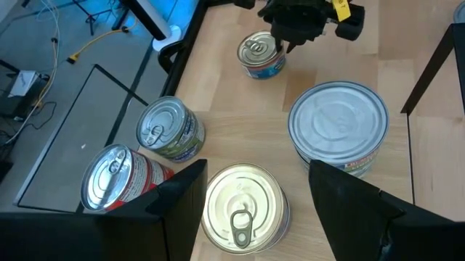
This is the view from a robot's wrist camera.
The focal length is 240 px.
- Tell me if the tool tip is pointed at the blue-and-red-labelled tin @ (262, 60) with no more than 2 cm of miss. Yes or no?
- No.
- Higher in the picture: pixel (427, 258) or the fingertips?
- The fingertips.
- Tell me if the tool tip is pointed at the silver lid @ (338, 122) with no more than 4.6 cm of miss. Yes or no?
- No.
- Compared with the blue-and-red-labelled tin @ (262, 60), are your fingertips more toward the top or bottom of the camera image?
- Bottom.
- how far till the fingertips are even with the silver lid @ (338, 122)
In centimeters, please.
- 11.2 cm.
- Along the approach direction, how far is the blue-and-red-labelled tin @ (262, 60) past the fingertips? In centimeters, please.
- 32.6 cm.
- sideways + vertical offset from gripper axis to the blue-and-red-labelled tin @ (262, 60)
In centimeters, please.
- Right by 3.7 cm, up by 3.4 cm.
